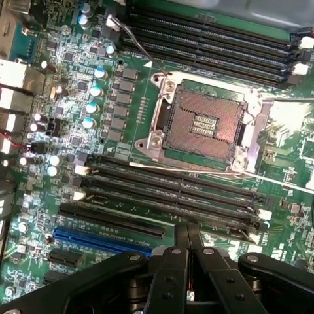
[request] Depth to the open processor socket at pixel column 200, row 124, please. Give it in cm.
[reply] The camera is 21.1 centimetres from the open processor socket at pixel column 200, row 124.
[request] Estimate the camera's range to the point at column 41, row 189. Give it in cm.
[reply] Its depth is about 22.3 centimetres.
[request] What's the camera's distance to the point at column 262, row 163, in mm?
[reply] 210 millimetres.
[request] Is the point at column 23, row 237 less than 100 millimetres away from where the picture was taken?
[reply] no
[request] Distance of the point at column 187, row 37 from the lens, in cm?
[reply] That's 20.8 centimetres.
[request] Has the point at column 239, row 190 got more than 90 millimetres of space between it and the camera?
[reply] yes
